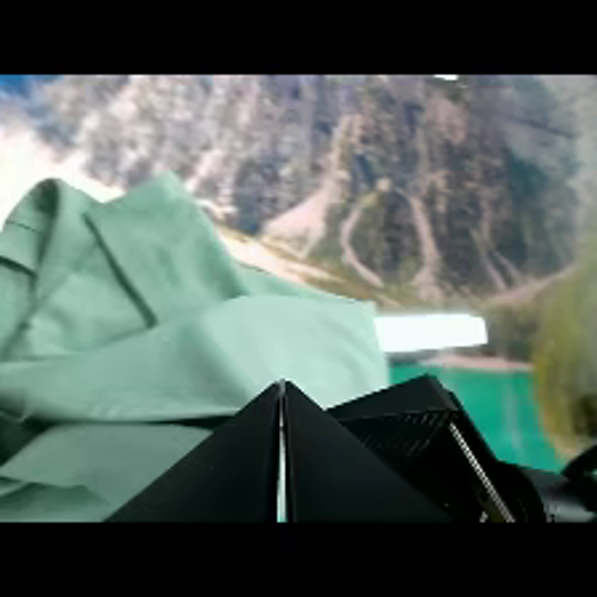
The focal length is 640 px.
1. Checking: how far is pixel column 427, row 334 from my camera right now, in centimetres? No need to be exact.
about 68 cm
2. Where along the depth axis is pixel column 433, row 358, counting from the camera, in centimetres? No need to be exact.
about 68 cm
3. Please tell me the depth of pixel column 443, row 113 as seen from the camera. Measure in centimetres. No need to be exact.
about 78 cm
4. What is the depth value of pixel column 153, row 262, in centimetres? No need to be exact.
about 46 cm
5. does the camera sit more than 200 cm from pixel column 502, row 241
no
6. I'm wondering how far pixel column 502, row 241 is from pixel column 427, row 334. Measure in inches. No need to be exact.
about 8 in
